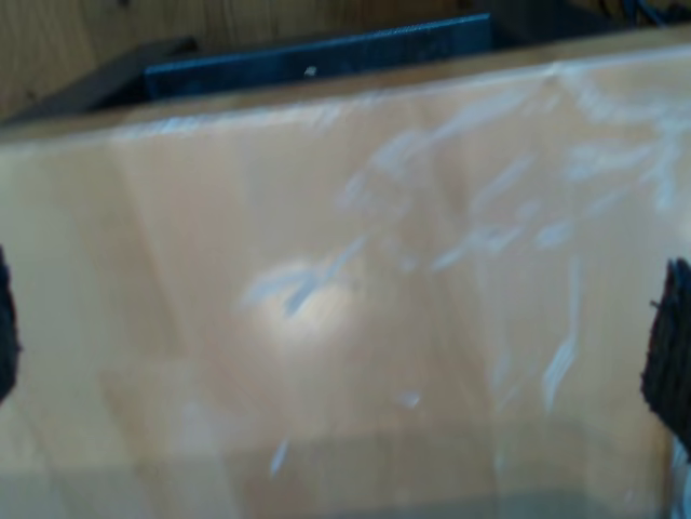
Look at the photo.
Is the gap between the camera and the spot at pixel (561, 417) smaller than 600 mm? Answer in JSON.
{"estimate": true}

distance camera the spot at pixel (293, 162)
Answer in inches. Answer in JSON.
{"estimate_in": 10.0}

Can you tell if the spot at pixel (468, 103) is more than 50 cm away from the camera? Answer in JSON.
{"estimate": false}

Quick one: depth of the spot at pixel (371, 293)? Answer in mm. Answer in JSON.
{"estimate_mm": 278}

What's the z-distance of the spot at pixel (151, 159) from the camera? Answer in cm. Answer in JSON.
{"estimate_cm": 25.5}

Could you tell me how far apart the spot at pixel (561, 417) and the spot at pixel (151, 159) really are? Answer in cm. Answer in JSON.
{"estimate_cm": 21.1}

